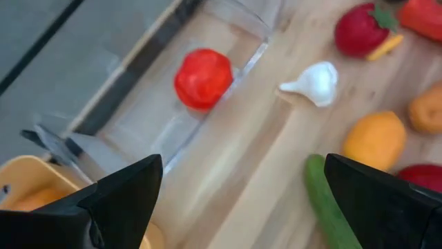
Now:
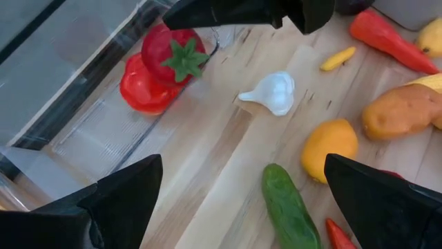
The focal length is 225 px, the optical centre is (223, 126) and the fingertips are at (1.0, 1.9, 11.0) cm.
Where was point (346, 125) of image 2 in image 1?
[393, 118]
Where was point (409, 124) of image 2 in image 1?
out of view
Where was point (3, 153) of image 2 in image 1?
[67, 136]
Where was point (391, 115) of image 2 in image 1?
out of view
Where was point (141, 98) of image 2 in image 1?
[193, 94]
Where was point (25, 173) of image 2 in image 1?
[87, 152]
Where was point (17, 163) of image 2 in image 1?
[79, 144]
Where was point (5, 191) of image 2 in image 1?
[73, 167]
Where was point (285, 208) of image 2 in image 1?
[329, 197]
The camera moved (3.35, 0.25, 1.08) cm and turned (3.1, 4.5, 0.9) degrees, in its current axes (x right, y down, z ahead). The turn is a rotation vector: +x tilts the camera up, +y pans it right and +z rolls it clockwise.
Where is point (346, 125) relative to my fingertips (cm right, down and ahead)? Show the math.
Same point in image 1: (393, 118)
Lens distortion: small, but there's too little parallax to triangulate reliably
Depth ≈ 26.4 cm
Right of the camera ≈ 14.6 cm
Down from the camera ≈ -0.2 cm
Offset = (right, down, depth) - fingertips = (14.6, -0.2, 26.4) - (1.0, 1.9, 11.0) = (13.6, -2.1, 15.4) cm
Between the fingers? no
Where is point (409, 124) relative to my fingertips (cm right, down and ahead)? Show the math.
Same point in image 1: out of view, so can't triangulate
Depth ≈ 25.9 cm
Right of the camera ≈ 21.8 cm
Down from the camera ≈ -0.3 cm
Offset = (right, down, depth) - fingertips = (21.8, -0.3, 25.9) - (1.0, 1.9, 11.0) = (20.8, -2.2, 14.9) cm
Between the fingers? no
